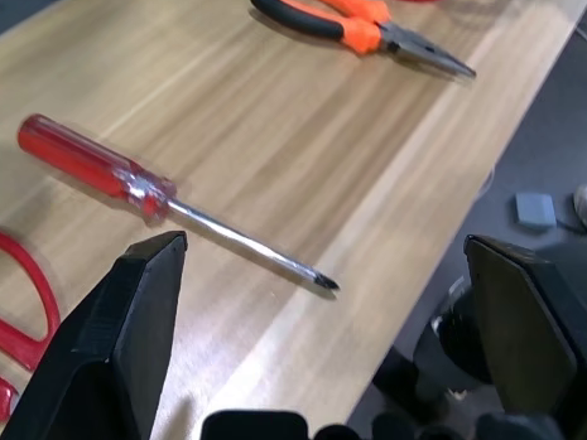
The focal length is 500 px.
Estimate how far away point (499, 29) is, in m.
0.376
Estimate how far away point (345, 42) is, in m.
0.335
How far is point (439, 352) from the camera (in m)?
0.550
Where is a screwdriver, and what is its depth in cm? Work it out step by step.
Pixel: (44, 138)
Edge pixels: (22, 127), (336, 289)
Size in pixels = √((336 - 22)² + (289 - 127)²) = 353 px
True size ≈ 17.8 cm
Distance = focal length × true size / size in pixels = 500 × 17.8 / 353 = 25.2 cm
